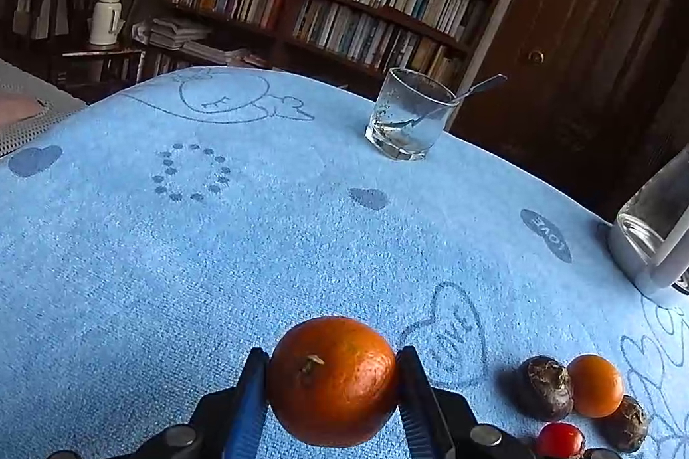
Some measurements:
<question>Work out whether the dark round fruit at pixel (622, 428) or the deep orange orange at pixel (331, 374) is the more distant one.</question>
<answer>the dark round fruit</answer>
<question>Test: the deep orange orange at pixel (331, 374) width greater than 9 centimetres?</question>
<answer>no</answer>
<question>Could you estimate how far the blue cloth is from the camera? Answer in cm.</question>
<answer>17 centimetres</answer>
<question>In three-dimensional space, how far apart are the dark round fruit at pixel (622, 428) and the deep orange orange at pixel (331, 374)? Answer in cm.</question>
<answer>22 centimetres</answer>
